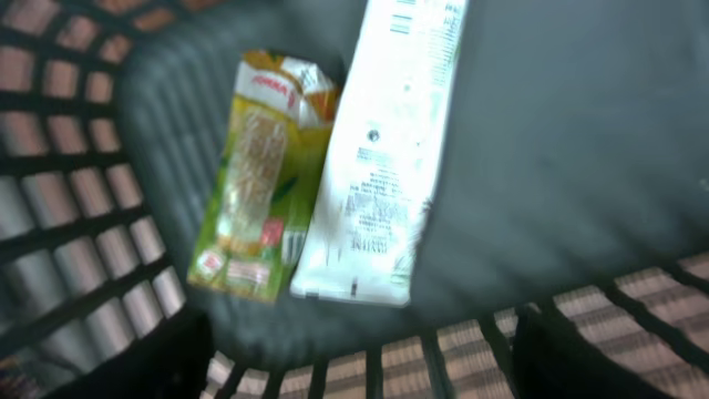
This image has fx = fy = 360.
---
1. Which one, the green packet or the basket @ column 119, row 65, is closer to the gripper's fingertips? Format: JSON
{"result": "green packet"}
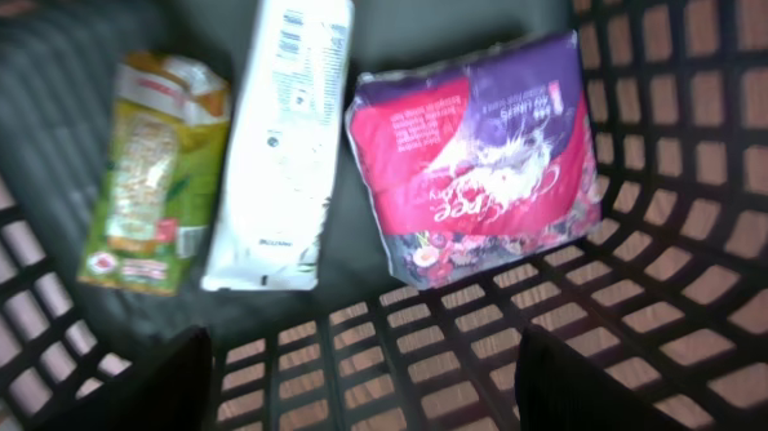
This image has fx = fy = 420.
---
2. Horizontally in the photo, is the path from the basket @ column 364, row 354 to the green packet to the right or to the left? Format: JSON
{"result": "left"}
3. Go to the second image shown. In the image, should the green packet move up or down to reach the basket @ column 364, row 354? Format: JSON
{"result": "down"}
